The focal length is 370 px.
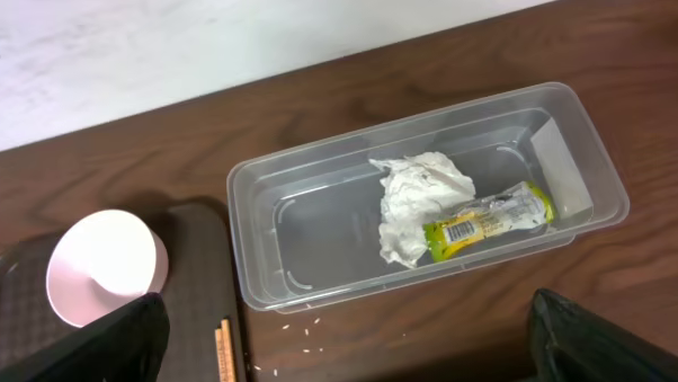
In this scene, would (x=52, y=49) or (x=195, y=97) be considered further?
(x=195, y=97)

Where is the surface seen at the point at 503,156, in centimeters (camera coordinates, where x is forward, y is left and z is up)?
(40.5, -18.4, 3.9)

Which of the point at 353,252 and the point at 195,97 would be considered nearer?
the point at 353,252

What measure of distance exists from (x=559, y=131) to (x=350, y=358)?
0.298 m

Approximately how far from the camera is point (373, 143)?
35.6 cm

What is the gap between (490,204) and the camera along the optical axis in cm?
36.6

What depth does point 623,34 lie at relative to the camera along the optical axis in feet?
1.450

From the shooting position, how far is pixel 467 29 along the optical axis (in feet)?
1.536

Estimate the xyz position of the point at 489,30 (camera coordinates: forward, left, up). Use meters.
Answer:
(0.464, -0.193, 0.205)

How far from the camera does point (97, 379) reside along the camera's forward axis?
7.1 centimetres

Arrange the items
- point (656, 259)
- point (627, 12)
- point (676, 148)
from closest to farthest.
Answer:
point (656, 259), point (676, 148), point (627, 12)

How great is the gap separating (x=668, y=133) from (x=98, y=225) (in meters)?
0.634

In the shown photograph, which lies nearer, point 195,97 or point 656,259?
point 656,259

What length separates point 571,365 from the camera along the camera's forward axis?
0.079m

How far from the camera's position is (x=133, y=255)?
1.359 ft

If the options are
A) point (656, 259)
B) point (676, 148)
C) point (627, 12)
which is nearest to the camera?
point (656, 259)

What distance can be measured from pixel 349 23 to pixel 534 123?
0.232 meters

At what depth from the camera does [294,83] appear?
47.3 centimetres

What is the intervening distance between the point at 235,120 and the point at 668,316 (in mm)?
509

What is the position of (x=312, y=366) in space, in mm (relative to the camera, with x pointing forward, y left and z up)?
(369, 27, -178)

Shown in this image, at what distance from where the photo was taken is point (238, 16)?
14.98 inches

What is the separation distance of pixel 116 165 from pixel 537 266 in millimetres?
511

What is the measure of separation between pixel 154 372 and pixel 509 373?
356 mm
